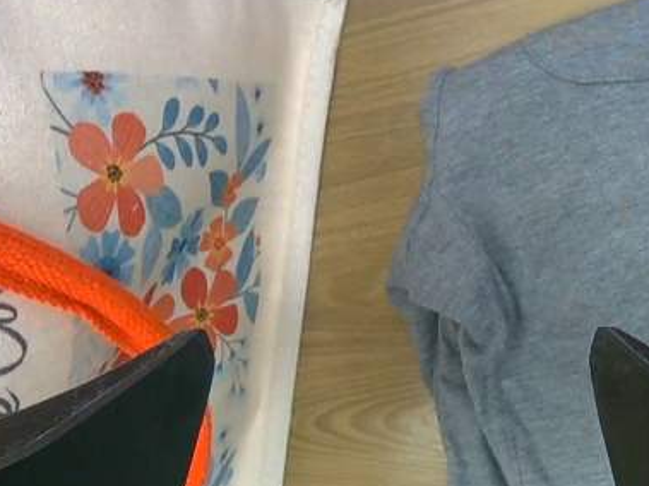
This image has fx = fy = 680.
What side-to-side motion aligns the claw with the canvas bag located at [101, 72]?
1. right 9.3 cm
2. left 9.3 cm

2

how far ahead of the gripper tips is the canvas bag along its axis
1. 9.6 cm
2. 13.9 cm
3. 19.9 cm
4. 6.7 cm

1

